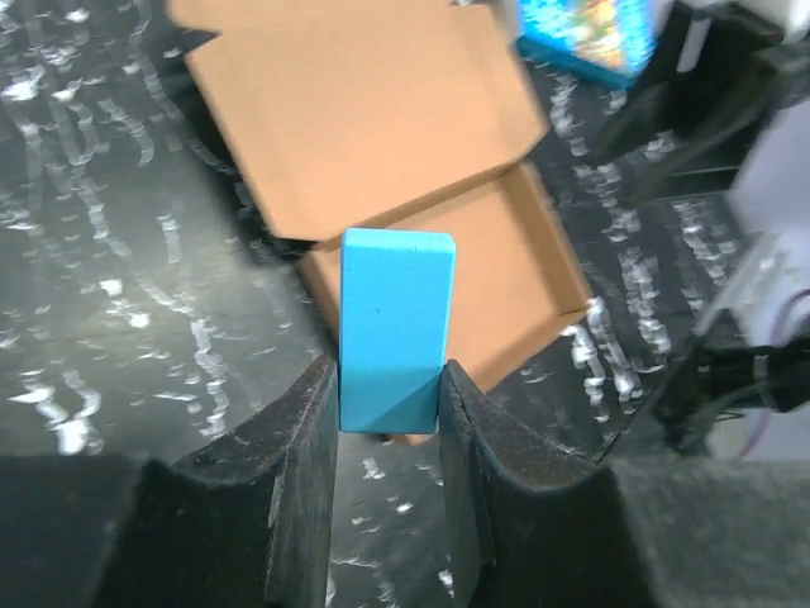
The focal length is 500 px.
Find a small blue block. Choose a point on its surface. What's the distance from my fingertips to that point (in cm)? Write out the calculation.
Where the fingertips would meet: at (389, 370), depth: about 14.9 cm
Small blue block: at (398, 272), depth: about 12.5 cm
Forward = object depth - fingertip depth = 12.5 - 14.9 = -2.4 cm
Right of the fingertips: about 0.2 cm
Down from the fingertips: about -2.8 cm
Straight-line distance = sqrt(forward^2 + right^2 + down^2) = sqrt((-2.4)^2 + 0.2^2 + (-2.8)^2) = 3.7 cm
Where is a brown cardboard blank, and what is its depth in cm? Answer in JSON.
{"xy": [522, 290], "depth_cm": 40.9}
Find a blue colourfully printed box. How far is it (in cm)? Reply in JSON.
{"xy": [598, 38], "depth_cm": 49.9}
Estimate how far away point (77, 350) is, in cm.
24.5
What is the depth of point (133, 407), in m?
0.25
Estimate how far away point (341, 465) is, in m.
0.30
